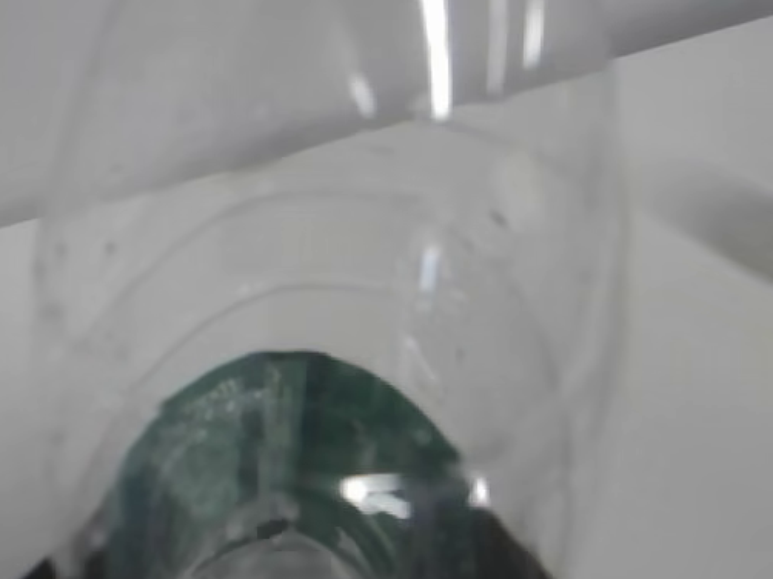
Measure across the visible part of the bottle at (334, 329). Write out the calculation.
Real size ≈ 19.5 cm
Endpoints: (39, 329), (619, 329)
Size in pixels = 619 − 39 = 580 px
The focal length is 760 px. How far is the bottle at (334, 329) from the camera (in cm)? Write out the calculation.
Distance from the camera = focal length × real size / size in pixels = 760 × 19.5 / 580 = 25.6 cm
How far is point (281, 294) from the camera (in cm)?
26.5
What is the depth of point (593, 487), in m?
0.209
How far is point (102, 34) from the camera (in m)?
0.266
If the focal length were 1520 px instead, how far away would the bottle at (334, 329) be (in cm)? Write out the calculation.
Distance from the camera = focal length × real size / size in pixels = 1520 × 19.5 / 580 = 51.1 cm
